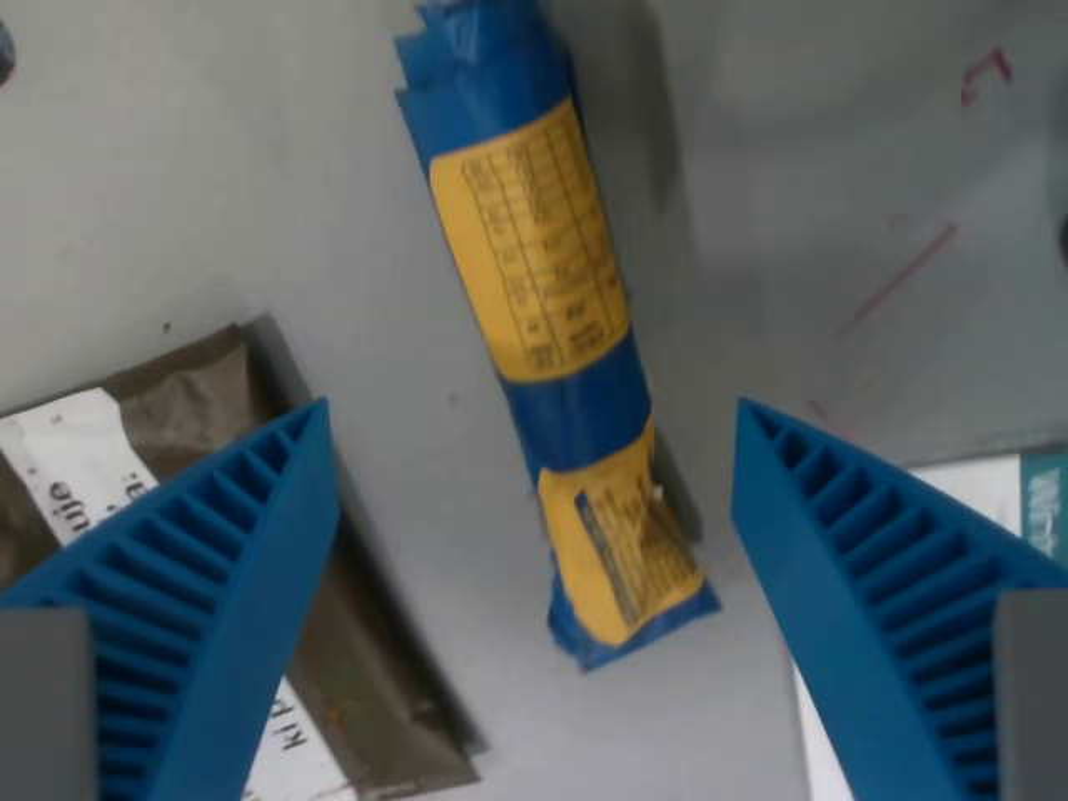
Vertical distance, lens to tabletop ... 23.0 centimetres
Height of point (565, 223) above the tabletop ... 3.2 centimetres
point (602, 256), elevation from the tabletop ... 2.7 centimetres
